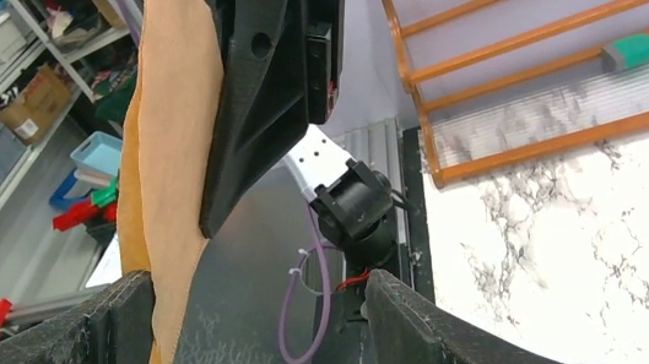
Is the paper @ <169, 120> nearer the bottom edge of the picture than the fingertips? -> no
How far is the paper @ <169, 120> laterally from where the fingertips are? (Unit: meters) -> left: 0.030
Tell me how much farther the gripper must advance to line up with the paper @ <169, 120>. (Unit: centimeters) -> 4.7
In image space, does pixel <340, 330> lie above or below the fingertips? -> below
